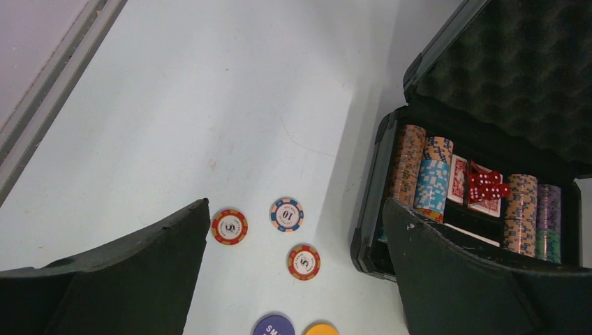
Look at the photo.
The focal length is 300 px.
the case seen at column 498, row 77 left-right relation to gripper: right
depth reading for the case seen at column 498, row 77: 35.1 cm
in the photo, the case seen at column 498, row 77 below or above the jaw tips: above
